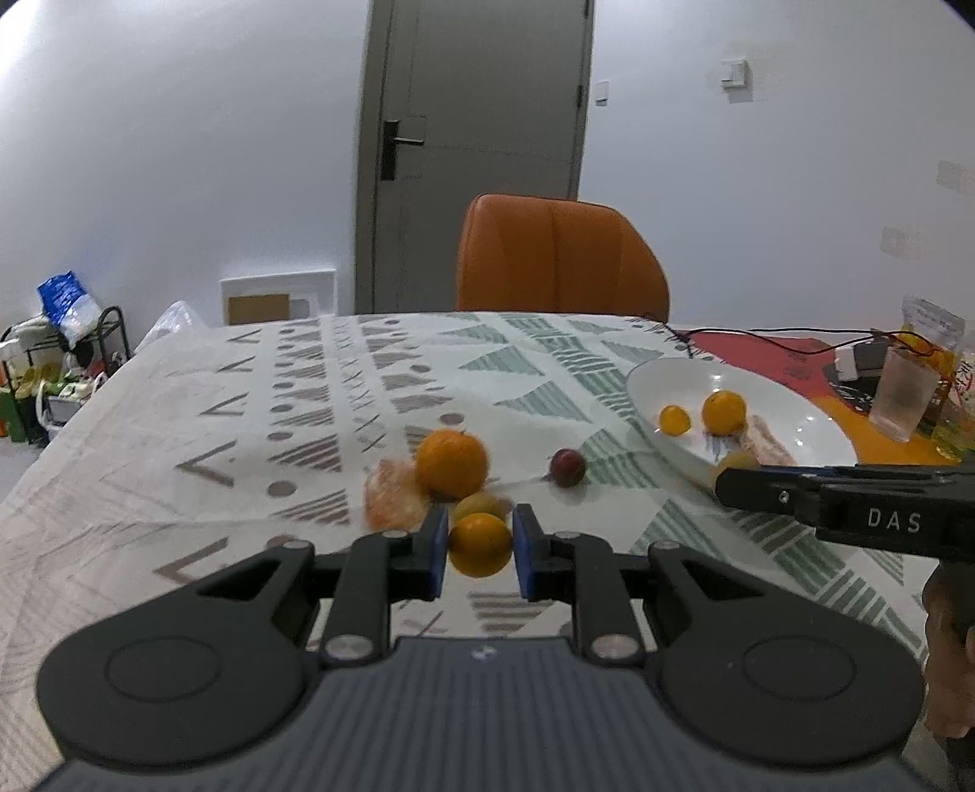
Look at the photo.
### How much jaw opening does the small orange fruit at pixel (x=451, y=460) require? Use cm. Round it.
roughly 4 cm

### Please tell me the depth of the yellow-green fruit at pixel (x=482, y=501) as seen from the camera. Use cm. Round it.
23 cm or so.

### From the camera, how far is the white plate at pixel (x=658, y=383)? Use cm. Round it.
37 cm.

